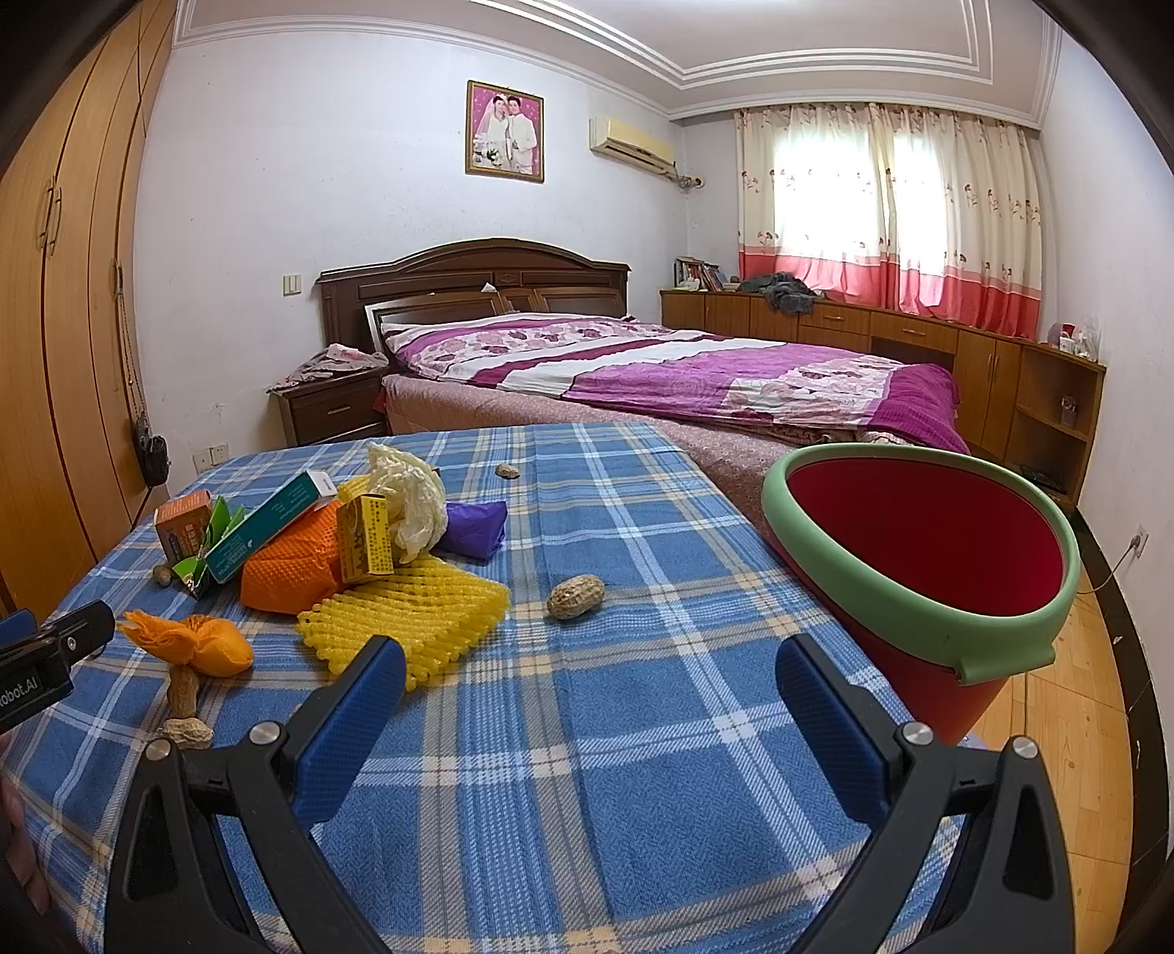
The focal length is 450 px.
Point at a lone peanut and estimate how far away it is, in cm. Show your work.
Pixel: (575, 596)
Endpoints: (546, 610), (604, 584)
Span in pixels = √((604 - 546)² + (610 - 584)²) = 64 px
Real span ≈ 3.0 cm
Distance = focal length · real span / span in pixels = 450 · 3.0 / 64 = 21.1 cm
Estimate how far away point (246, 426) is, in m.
1.539
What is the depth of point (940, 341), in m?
2.017
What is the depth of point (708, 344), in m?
1.847
